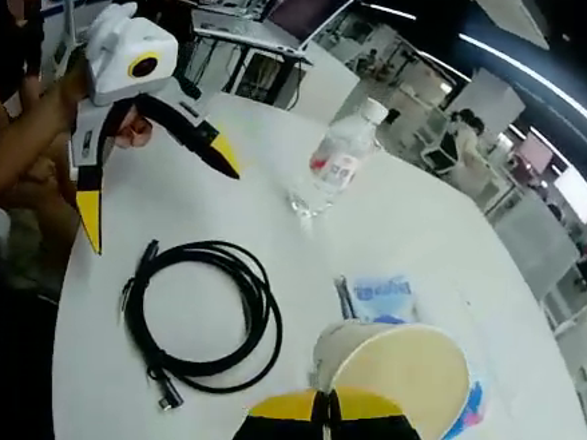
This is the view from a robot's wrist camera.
[request] hey which is further back, the surface at (189, 258) or the surface at (527, 154)
[reply] The surface at (527, 154).
[request] Where along the depth axis is the surface at (506, 308), counting from the camera (meters)?
[reply] Around 0.52m.
[request] Estimate the distance from the camera to the surface at (424, 154). Measure in meters.
[reply] Around 2.92m.
[request] please estimate depth for the surface at (403, 27)
Measure in meters.
[reply] Around 4.02m.
[request] Need the farther of the surface at (520, 98) and the surface at (233, 324) from the camera.
[reply] The surface at (520, 98).
